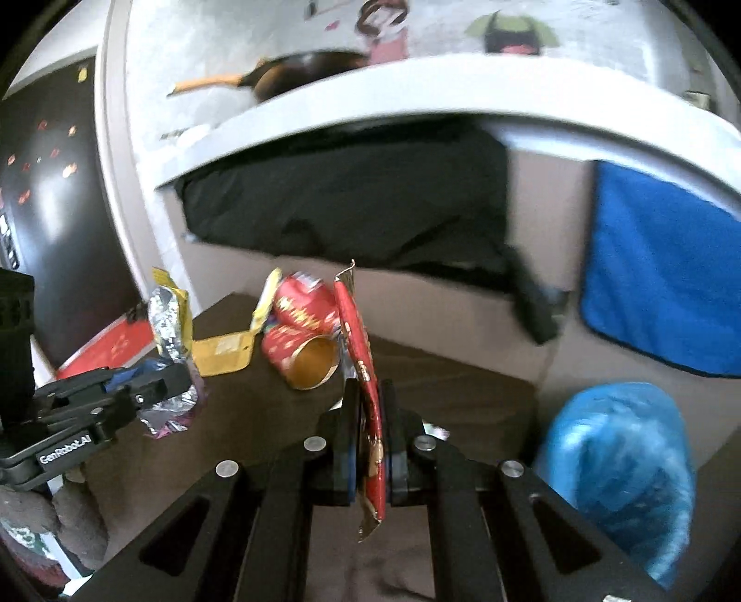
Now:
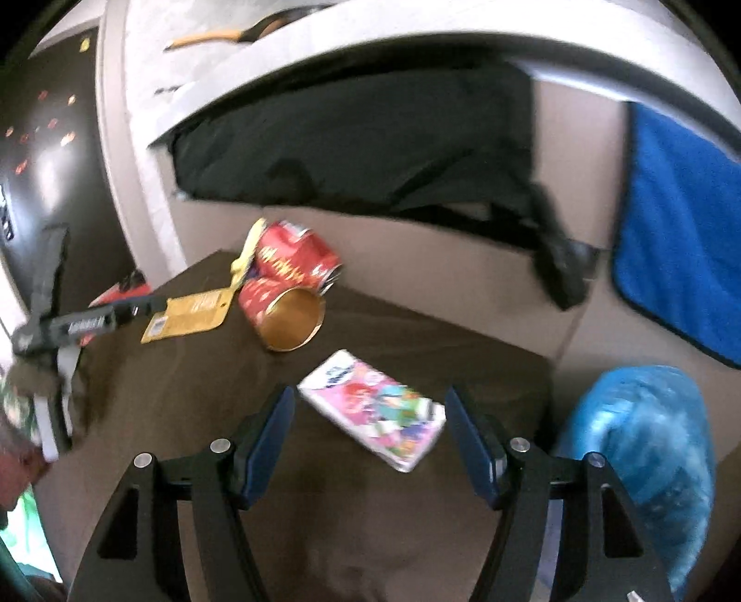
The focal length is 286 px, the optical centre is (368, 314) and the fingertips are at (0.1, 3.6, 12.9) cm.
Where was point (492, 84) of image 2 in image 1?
[472, 157]
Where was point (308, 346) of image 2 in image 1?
[328, 384]
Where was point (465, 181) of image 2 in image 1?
[453, 242]
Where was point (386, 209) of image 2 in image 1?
[388, 263]
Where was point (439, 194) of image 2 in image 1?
[432, 253]
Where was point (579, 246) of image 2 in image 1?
[550, 290]
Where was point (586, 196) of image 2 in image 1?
[554, 248]
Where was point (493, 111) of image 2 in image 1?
[475, 181]
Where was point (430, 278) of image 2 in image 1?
[427, 321]
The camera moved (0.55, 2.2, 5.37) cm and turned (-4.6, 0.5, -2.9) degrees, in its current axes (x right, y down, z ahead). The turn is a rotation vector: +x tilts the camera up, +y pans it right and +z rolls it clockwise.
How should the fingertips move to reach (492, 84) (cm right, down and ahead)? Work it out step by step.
In image 1: (472, 157)
Lens distortion: too large to triangulate
Depth ≈ 14.7 cm
Right of the camera ≈ 9.3 cm
Down from the camera ≈ -17.2 cm
From the fingertips = (right, down, depth) − fingertips = (9.3, -17.2, 14.7) − (0.1, 3.6, 12.9) = (9.2, -20.8, 1.8) cm
Between the fingers? no
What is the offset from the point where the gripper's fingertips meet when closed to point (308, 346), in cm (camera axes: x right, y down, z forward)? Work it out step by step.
In image 1: (328, 384)
Lens distortion: too large to triangulate
Depth ≈ 29.1 cm
Right of the camera ≈ -6.3 cm
Down from the camera ≈ 3.3 cm
From the fingertips = (right, down, depth) − fingertips = (-6.3, 3.3, 29.1) − (0.1, 3.6, 12.9) = (-6.4, -0.3, 16.2) cm
Between the fingers? no
